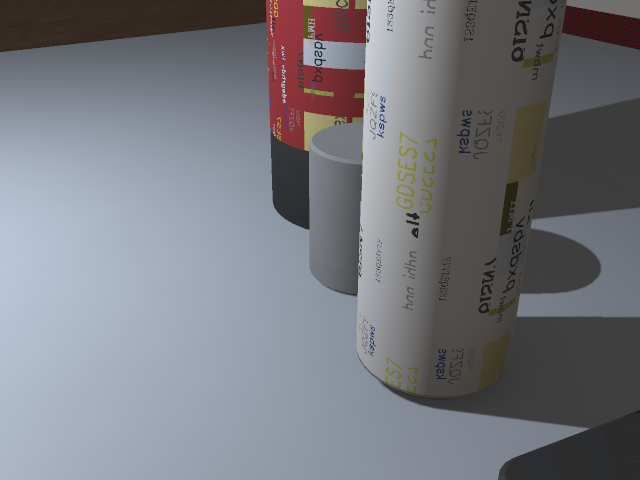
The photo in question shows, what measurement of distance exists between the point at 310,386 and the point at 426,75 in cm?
11.1

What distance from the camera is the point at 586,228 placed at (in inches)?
13.33

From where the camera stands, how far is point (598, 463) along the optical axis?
0.632ft

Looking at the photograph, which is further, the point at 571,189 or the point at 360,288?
the point at 571,189

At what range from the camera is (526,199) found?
0.200 m

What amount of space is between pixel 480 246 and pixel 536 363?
0.230 feet

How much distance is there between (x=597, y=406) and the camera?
0.740ft

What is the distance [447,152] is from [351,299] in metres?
0.110

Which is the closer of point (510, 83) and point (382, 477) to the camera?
point (510, 83)

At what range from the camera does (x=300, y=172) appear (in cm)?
32.6

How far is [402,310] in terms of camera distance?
212 mm

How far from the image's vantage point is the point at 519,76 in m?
0.177

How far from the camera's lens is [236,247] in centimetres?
32.1

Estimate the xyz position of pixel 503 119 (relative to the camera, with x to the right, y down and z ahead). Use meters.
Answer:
(0.047, -0.031, 0.181)

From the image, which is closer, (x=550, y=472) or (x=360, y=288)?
(x=550, y=472)

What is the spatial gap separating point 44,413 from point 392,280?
4.64 inches

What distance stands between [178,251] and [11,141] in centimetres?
19.7

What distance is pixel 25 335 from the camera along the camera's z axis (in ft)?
0.851

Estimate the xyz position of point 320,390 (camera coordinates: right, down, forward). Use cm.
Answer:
(0.0, 5.0, 23.2)

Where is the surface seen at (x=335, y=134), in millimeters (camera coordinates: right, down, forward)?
(6, -43, 283)

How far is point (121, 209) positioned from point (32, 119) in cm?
17.6

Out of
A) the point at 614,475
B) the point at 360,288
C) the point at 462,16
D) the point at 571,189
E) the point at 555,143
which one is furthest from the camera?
the point at 555,143

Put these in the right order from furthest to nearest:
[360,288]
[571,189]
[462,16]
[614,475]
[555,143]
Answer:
[555,143] → [571,189] → [360,288] → [614,475] → [462,16]
